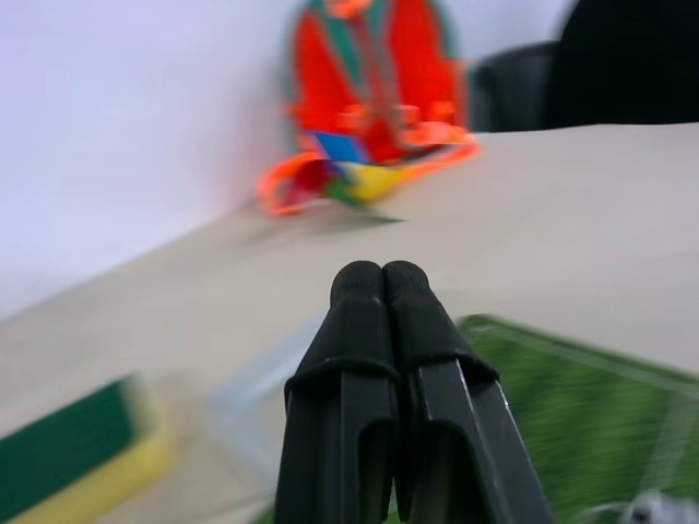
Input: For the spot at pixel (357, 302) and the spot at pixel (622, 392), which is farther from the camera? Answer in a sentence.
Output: The spot at pixel (622, 392) lies farther out.
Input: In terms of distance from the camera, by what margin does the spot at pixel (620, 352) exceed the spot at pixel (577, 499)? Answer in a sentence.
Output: The spot at pixel (620, 352) sits 2.7in further back.
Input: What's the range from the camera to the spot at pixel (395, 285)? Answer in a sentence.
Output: Its depth is about 3.4in.
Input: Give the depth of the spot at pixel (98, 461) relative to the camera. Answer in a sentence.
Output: I'd estimate 8.3in.
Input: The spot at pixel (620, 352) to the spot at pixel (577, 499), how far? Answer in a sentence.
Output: I get 3.9in.
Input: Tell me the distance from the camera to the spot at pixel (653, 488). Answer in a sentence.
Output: It's roughly 6.3in from the lens.
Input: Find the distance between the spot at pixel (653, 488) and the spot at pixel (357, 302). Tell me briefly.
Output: 6.4in
